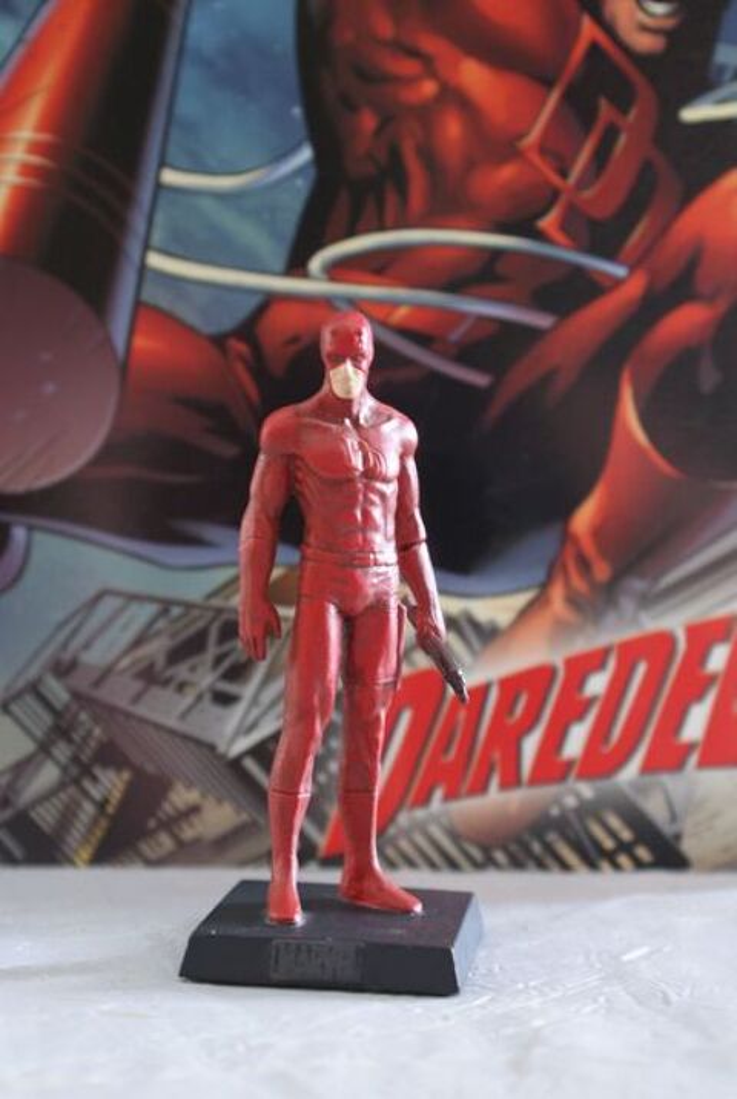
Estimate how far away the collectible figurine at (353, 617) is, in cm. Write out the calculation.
Edge pixels: (338, 314), (397, 912)
True size ≈ 9.2 cm
Apparent size = √((397 - 338)² + (912 - 314)²) = 601 px
Focal length ≈ 2290 px
Depth = focal length × true size / apparent size = 2290 × 9.2 / 601 = 35.1 cm
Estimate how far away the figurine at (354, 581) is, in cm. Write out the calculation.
Edge pixels: (339, 313), (382, 911)
True size ≈ 9.2 cm
Apparent size = √((382 - 339)² + (911 - 313)²) = 600 px
Depth = focal length × true size / apparent size = 2290 × 9.2 / 600 = 35.1 cm
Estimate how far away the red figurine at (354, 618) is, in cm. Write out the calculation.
Edge pixels: (338, 314), (400, 911)
True size ≈ 9.2 cm
Apparent size = √((400 - 338)² + (911 - 314)²) = 600 px
Depth = focal length × true size / apparent size = 2290 × 9.2 / 600 = 35.1 cm
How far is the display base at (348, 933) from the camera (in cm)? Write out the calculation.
Edge pixels: (194, 929), (478, 946)
True size ≈ 4.4 cm
Apparent size = √((478 - 194)² + (946 - 929)²) = 285 px
Depth = focal length × true size / apparent size = 2290 × 4.4 / 285 = 35.4 cm
